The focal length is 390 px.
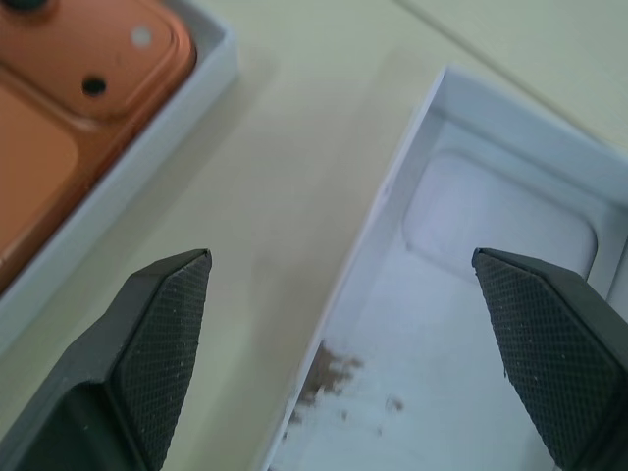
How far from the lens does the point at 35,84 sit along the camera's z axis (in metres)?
0.12

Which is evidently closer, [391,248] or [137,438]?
[137,438]

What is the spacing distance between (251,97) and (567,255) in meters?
0.15

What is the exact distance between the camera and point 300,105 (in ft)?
0.52

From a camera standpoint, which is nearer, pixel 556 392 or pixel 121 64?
pixel 556 392

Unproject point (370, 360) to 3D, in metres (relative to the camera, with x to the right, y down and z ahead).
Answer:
(0.023, 0.046, 0.142)

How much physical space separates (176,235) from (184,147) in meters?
0.04

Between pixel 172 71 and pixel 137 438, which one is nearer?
pixel 137 438

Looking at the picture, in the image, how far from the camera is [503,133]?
164mm

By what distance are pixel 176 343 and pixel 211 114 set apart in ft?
0.34

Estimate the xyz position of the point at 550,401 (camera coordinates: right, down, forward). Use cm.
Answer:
(4.4, 3.0, 6.9)

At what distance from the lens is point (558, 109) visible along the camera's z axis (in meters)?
0.18

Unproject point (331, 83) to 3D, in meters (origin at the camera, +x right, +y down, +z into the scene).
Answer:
(0.010, -0.064, 0.163)

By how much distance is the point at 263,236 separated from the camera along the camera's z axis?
0.15 m

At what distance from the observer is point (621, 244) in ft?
0.56

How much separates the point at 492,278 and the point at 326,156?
0.08 m

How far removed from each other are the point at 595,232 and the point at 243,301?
0.16 m

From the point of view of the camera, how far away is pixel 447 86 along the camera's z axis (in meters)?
0.16

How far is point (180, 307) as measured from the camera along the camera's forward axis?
7.8cm

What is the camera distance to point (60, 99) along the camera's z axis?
0.12m

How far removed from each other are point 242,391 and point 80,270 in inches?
2.75
